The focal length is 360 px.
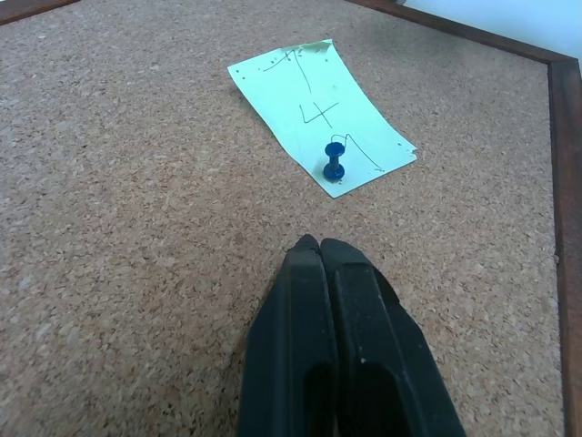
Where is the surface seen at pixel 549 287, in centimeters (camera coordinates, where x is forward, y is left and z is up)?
(11.4, -8.3, -2.1)

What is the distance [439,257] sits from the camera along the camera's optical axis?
11.6 centimetres

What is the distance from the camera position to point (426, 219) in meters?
0.13

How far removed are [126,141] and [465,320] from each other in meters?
0.13

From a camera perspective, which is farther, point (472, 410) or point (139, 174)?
point (139, 174)

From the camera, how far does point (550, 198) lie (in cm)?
14.3

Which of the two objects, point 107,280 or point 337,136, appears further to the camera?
point 337,136

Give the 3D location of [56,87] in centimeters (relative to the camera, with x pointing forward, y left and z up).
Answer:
(14.5, 9.6, 5.5)

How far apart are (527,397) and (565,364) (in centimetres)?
1.7

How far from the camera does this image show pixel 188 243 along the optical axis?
0.11 metres

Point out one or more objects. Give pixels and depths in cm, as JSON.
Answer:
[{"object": "blue pushpin", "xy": [333, 168], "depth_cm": 12.9}]

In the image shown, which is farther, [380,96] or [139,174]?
[380,96]

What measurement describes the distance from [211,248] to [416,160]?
0.09 metres

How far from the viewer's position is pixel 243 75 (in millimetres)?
156

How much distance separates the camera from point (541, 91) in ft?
0.67

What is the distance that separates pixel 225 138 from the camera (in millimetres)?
139

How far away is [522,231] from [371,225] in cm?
5.8

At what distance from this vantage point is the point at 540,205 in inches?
5.50
